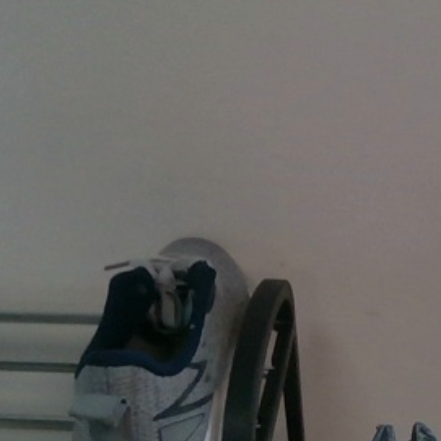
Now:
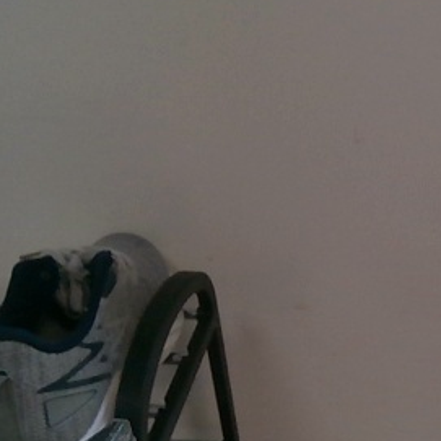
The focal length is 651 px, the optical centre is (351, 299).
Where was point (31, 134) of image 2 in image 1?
[17, 139]
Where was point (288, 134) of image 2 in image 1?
[281, 135]
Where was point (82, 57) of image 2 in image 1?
[67, 59]
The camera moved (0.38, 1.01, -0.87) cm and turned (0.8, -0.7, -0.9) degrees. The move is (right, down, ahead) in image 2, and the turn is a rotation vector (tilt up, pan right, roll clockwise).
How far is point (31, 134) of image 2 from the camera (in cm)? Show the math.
Match in image 1: (17, 139)
Lens distortion: too large to triangulate
Depth by eye ~ 50.9 cm
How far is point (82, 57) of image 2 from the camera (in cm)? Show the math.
Match in image 1: (67, 59)
Lens distortion: small
Corrected for the turn = (67, 59) rotated by (-0.8, 0.7, 0.9) degrees = (82, 66)
Parallax in y = 66 - 57 = 9 px, too small to triangulate
Depth by eye ~ 48.1 cm
